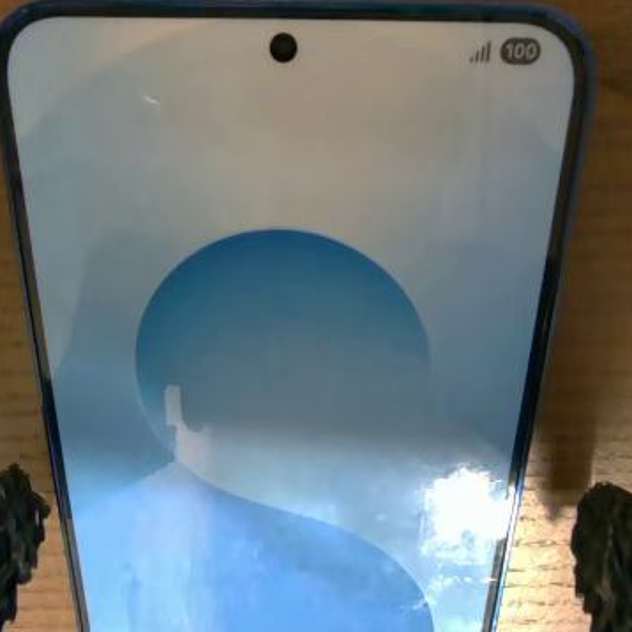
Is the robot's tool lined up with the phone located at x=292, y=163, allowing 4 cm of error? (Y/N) N
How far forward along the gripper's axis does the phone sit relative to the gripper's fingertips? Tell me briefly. Around 0.7 cm forward.
